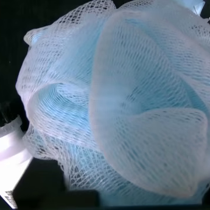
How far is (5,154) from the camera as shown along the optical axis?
0.116 metres

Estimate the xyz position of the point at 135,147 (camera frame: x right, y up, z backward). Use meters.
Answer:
(0.011, -0.015, -0.068)

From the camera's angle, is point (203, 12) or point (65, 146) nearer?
point (65, 146)

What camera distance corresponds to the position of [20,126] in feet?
0.393

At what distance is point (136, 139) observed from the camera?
69 millimetres

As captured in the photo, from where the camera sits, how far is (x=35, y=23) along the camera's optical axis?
0.399ft

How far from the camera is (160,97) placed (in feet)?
0.256

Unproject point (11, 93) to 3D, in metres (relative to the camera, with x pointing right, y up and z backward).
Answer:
(-0.065, 0.008, -0.133)

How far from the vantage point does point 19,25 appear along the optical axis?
0.120 meters

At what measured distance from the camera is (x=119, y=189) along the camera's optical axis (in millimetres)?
71

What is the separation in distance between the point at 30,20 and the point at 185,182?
124 mm

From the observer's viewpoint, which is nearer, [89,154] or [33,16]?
[89,154]

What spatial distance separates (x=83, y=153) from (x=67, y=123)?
0.045 ft

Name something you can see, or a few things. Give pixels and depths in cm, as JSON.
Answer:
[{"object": "bath pouf", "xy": [142, 99], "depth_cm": 7.8}]

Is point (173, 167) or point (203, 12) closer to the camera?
point (173, 167)

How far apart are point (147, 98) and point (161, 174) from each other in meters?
0.030

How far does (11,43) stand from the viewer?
123mm
